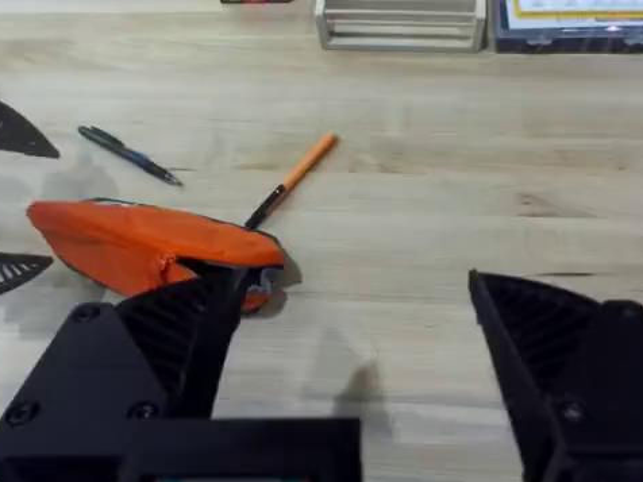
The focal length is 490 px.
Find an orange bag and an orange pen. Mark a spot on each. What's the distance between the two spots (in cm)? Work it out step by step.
Orange bag: at (137, 245), depth ≈ 40.1 cm
Orange pen: at (326, 143), depth ≈ 52.1 cm
Difference across the image ≈ 18.0 cm
Depth difference = 52.1 - 40.1 = 12.0 cm
Straight-line distance = √(difference across the image² + depth difference²) = √(18.0² + 12.0²) = 21.6 cm
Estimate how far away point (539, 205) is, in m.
0.487
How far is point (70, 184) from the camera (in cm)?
53.2
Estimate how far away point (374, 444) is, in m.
0.413
